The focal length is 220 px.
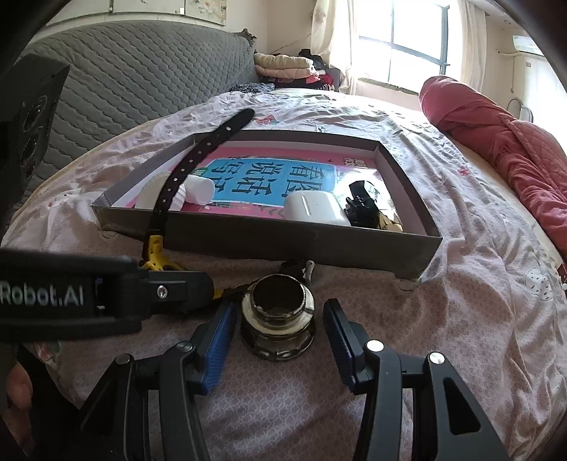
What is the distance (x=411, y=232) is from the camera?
0.155m

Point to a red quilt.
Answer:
[504, 142]

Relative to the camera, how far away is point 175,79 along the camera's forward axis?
69.3 cm

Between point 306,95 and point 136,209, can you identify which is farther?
point 306,95

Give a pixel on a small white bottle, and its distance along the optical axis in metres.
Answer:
(198, 190), 0.178 metres

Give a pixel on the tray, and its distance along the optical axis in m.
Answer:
[283, 248], 0.137 m

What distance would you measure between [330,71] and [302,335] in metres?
2.764

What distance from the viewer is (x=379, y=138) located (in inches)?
16.51

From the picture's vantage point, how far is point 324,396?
8.6 centimetres

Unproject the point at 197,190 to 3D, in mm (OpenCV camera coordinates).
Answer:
(-74, -50, 177)

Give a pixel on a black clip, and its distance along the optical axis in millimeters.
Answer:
(361, 204), 154 millimeters

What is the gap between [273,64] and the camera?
1358 millimetres

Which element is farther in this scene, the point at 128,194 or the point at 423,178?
the point at 423,178

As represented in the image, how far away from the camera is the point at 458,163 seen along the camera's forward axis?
1.106 ft

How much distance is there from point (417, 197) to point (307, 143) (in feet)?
0.648

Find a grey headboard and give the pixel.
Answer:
[123,74]

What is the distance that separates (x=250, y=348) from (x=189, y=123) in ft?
1.998

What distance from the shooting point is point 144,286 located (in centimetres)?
6.9

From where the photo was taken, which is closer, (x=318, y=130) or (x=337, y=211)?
(x=337, y=211)

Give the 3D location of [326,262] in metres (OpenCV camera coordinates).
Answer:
(0.029, 0.009, 0.139)

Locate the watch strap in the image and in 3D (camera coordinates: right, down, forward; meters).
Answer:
(198, 156), at (-0.053, -0.059, 0.123)

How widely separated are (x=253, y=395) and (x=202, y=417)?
29 mm

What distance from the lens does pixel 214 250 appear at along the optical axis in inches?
5.88
